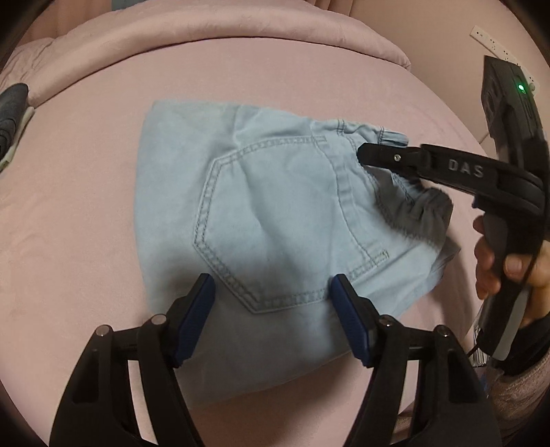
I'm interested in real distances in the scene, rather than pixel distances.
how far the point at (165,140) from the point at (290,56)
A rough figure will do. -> As the crow flies, the point at (165,140) to the point at (290,56) is 29 cm.
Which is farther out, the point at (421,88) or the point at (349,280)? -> Between the point at (421,88) and the point at (349,280), the greater distance from the camera belongs to the point at (421,88).
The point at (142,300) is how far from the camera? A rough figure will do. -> The point at (142,300) appears at a camera distance of 9 cm.
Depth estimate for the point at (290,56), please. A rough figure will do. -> The point at (290,56) appears at a camera distance of 27 cm.
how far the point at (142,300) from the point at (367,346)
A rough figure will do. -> The segment joining the point at (142,300) and the point at (367,346) has a length of 11 cm.
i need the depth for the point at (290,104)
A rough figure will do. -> In this image, the depth of the point at (290,104) is roughly 19 cm.
